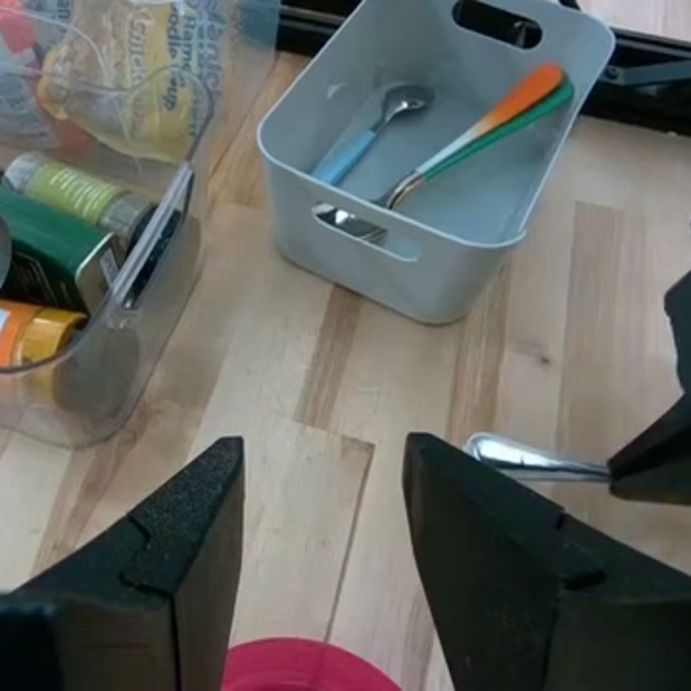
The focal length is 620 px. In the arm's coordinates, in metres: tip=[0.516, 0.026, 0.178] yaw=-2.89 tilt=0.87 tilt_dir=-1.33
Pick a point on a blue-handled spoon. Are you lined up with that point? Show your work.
Blue-handled spoon: pixel (371, 131)
Spot straight below the gripper: (289, 610)
Gap right in the picture ≈ 0.055 m
Gap up in the picture ≈ 0.287 m
Picture right, in the arm's axes = (cos(yaw), sin(yaw)) = (cos(-2.89), sin(-2.89)) = (-0.969, -0.249)
Picture up, in the arm's axes = (-sin(yaw), cos(yaw)) = (0.249, -0.969)
Move = gap right × picture right + gap up × picture up = 0.055 × (-0.969, -0.249) + 0.287 × (0.249, -0.969) = (0.018, -0.292) m
New position = tip + move = (0.516, 0.026) + (0.018, -0.292) = (0.534, -0.266) m
Distance to move = √(0.018² + (-0.292)²) = 0.293 m
Lined up (within 0.02 m)? 0.293 ≥ 0.02, so no
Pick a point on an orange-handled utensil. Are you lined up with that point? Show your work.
Orange-handled utensil: pixel (494, 118)
Spot straight below the gripper: (289, 610)
Gap right in the picture ≈ 0.126 m
Gap up in the picture ≈ 0.275 m
Picture right, in the arm's axes = (cos(yaw), sin(yaw)) = (cos(-2.89), sin(-2.89)) = (-0.969, -0.249)
Picture up, in the arm's axes = (-sin(yaw), cos(yaw)) = (0.249, -0.969)
Move = gap right × picture right + gap up × picture up = 0.126 × (-0.969, -0.249) + 0.275 × (0.249, -0.969) = (-0.054, -0.298) m
New position = tip + move = (0.516, 0.026) + (-0.054, -0.298) = (0.462, -0.272) m
Distance to move = √((-0.054)² + (-0.298)²) = 0.303 m
Lined up (within 0.02 m)? 0.303 ≥ 0.02, so no
